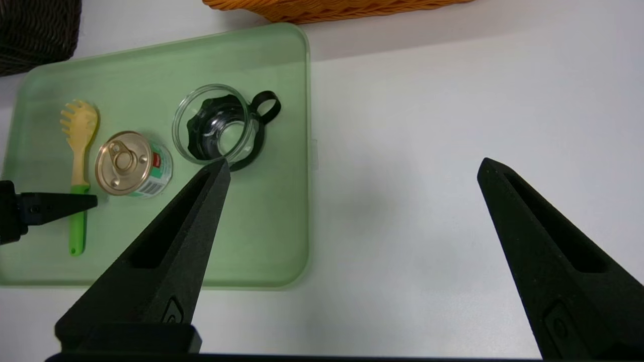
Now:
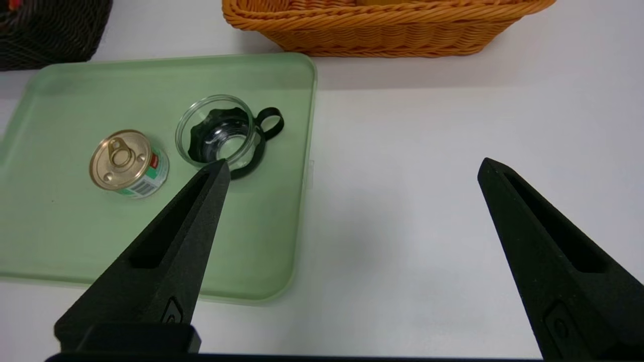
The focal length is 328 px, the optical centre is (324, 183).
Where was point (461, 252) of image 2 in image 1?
[475, 221]
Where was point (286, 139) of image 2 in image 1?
[285, 119]
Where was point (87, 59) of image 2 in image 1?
[70, 56]
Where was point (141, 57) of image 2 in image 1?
[124, 47]
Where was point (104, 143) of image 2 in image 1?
[104, 148]
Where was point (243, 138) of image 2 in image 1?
[242, 124]
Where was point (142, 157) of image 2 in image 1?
[143, 158]
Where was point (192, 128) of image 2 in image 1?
[188, 123]
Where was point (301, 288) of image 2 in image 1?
[318, 271]
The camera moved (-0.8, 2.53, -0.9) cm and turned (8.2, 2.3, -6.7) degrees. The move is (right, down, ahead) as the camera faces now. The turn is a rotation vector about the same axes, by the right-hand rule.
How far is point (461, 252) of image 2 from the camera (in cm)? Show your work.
In image 1: (475, 221)
Lens distortion: small
Corrected for the turn = (475, 221) rotated by (-8.2, -2.3, 6.7) degrees = (455, 286)
Parallax in y = 286 - 252 = 34 px
Pixels from centre = 286 - 183 = 103 px
Depth = (focal length * move down - pixels from centre * move ahead) / parallax = (328 * 2.53 - 103 * (-0.9)) / 34 = (829.84 - (-92.7)) / 34 = 922.54 / 34 = 27.1 cm
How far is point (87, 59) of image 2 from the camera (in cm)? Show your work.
In image 1: (70, 56)
Lens distortion: small
Corrected for the turn = (70, 56) rotated by (-8.2, -2.3, 6.7) degrees = (76, 76)
Parallax in y = 76 - 59 = 17 px
Pixels from centre = 76 - 183 = -107 px
Depth = (focal length * move down - pixels from centre * move ahead) / parallax = (328 * 2.53 - (-107) * (-0.9)) / 17 = (829.84 - 96.3) / 17 = 733.54 / 17 = 43.1 cm
